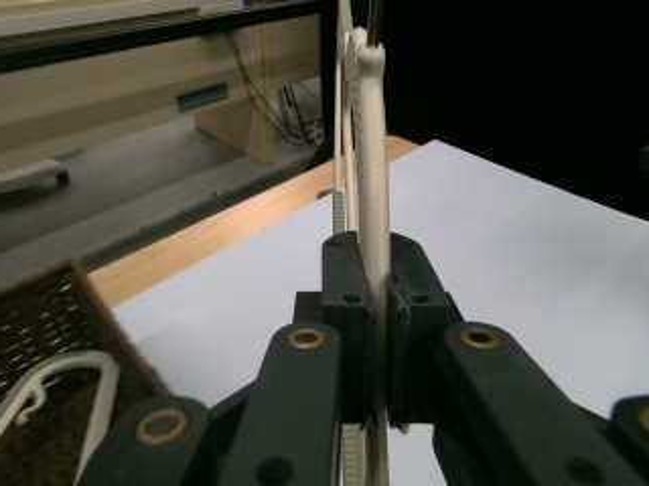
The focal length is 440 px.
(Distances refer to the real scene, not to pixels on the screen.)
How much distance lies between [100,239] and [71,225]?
15.3 centimetres

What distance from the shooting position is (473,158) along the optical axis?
74.4 cm

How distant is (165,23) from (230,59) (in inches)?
21.60

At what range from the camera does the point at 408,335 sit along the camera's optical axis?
3.12 inches

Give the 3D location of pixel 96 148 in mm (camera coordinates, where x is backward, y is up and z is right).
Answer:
(-2012, 434, -1049)

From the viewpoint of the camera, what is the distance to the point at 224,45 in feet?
5.07

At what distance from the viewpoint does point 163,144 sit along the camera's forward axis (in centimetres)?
206.4

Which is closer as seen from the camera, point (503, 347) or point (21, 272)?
point (503, 347)

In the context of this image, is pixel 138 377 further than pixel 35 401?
No

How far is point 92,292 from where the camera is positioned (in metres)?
0.32

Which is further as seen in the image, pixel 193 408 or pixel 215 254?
pixel 215 254

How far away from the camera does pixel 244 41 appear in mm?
1591

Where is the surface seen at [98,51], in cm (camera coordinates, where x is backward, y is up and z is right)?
(-97.3, 42.8, -50.4)

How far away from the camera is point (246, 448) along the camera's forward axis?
5.1cm

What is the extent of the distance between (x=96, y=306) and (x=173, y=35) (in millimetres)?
960

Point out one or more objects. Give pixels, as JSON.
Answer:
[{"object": "hanger", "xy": [370, 160]}]

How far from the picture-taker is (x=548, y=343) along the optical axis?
1.440ft

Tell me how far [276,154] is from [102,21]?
91.2 centimetres
